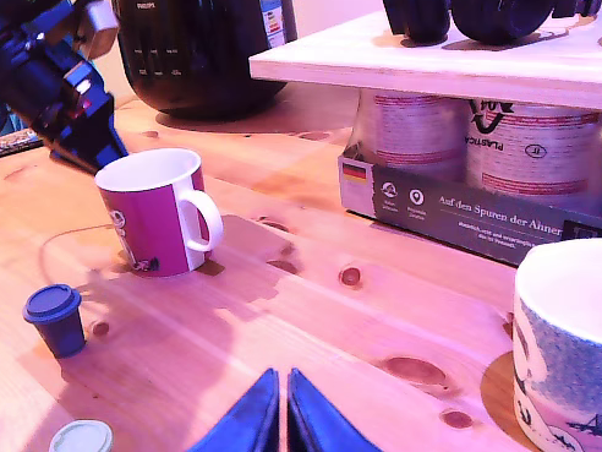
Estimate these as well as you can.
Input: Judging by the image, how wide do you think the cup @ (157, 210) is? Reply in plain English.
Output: The cup @ (157, 210) measures 8.2 centimetres across.
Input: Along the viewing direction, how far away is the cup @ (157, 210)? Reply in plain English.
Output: From where the picture was taken, the cup @ (157, 210) is about 42.7 centimetres away.
